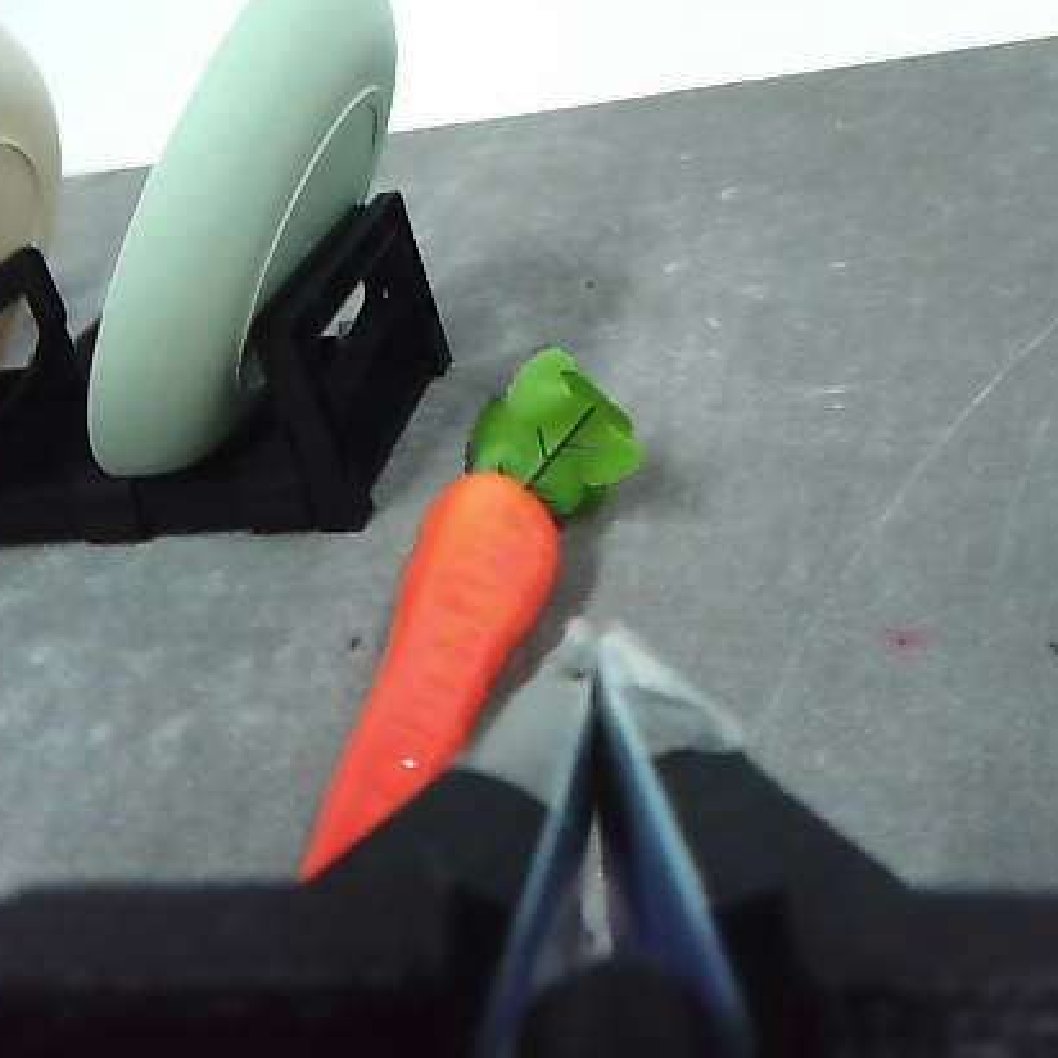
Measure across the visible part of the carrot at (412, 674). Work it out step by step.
Actual size ≈ 14.6 cm
Opposite edges: (311, 837), (592, 386)
Size in pixels = √((592 - 311)² + (837 - 386)²) = 531 px
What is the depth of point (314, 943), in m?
0.054
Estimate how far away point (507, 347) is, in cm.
49.9
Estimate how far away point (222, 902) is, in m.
0.057
